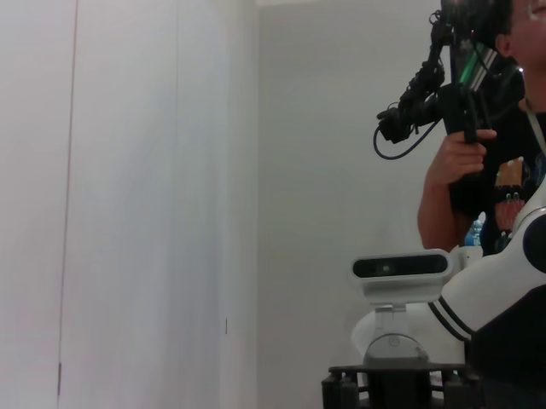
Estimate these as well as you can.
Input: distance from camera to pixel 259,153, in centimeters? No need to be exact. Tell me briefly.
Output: From where the picture was taken, pixel 259,153 is about 187 cm away.
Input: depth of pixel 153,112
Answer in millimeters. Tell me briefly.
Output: Pixel 153,112 appears at a camera distance of 1013 mm.
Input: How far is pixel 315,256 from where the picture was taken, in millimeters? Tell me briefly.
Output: The distance between the lens and pixel 315,256 is 1786 mm.
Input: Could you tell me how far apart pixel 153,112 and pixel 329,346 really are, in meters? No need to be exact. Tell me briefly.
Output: Measured point to point, pixel 153,112 and pixel 329,346 are 1.06 m apart.
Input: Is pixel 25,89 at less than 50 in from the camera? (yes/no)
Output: Yes.
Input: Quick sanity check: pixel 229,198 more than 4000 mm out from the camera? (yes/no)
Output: No.
